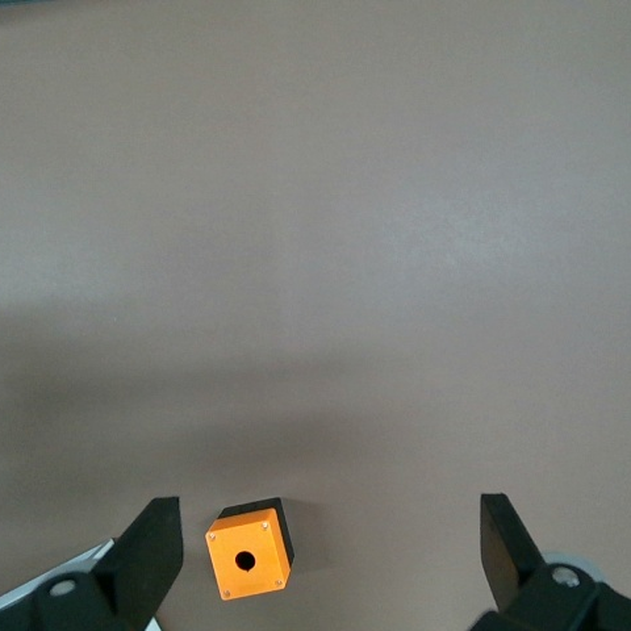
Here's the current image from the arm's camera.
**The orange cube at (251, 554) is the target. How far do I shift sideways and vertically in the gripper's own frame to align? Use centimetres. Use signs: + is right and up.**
-10.6, -23.4

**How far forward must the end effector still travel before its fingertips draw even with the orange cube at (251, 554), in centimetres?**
35.1

